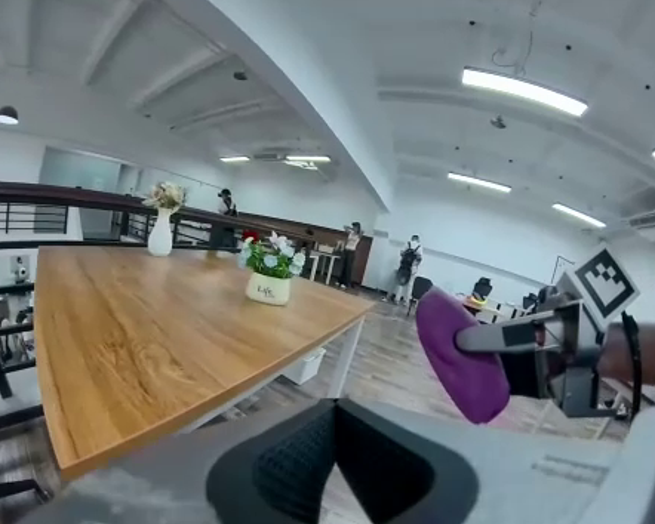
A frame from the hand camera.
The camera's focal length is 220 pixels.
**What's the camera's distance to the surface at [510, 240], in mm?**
4358

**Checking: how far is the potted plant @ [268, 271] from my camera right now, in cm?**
59.3

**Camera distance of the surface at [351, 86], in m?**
2.372

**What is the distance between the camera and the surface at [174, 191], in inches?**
30.5

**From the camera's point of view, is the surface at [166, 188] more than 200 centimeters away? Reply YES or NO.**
NO.

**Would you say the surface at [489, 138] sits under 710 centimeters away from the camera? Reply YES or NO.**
YES.

